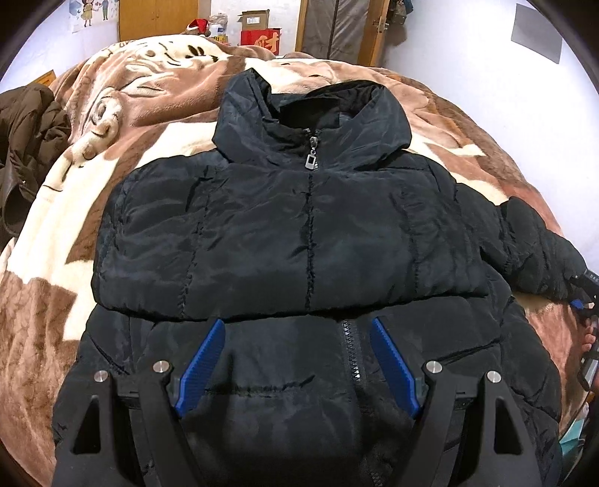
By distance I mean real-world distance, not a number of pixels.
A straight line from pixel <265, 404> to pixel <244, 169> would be 20.5 centimetres long.
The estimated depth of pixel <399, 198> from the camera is 21.3 centimetres.
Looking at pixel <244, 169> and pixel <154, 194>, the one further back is pixel <244, 169>.
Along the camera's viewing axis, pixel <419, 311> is 17.3 centimetres out.
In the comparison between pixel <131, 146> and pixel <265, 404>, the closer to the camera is pixel <265, 404>.
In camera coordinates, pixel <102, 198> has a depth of 25.4 centimetres.
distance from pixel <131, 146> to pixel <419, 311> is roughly 52.6 centimetres
